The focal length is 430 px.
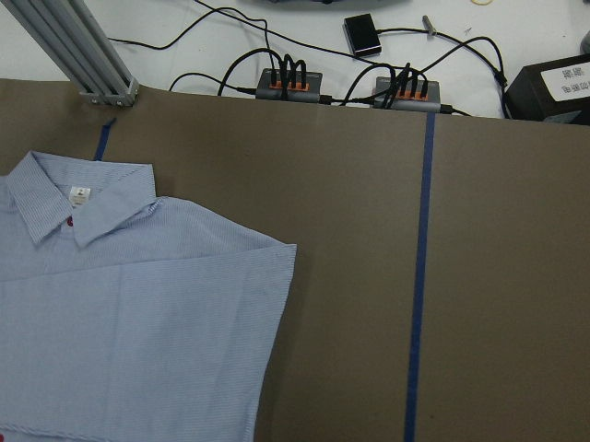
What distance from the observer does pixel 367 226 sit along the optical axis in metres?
0.483

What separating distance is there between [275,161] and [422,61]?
0.325 metres

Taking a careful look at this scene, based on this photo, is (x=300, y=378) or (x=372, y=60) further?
(x=372, y=60)

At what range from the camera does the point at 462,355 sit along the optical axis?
0.434 meters

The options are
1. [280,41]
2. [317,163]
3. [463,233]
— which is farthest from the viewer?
[280,41]

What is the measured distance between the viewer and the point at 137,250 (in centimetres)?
48.9

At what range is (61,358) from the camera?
0.449 m

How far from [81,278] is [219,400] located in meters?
0.208

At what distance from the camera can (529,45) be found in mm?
668

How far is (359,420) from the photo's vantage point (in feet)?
1.381

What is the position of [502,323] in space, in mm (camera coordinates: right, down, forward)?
(214, 108, 442)

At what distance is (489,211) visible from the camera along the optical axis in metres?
0.480

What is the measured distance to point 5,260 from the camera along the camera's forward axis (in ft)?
1.619

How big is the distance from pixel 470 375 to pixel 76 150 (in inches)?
20.60

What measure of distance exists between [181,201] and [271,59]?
276 millimetres

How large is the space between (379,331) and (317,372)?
0.253ft

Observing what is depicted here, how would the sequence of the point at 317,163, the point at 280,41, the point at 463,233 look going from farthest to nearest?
the point at 280,41 > the point at 317,163 > the point at 463,233

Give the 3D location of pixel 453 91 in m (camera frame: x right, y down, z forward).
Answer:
(0.238, -0.195, 0.647)

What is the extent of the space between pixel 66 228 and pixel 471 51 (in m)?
0.633

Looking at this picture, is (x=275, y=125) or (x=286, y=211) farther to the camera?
(x=275, y=125)

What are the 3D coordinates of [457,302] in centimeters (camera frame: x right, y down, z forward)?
(17.1, 8.8, 45.1)

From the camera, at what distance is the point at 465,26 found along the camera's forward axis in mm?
685
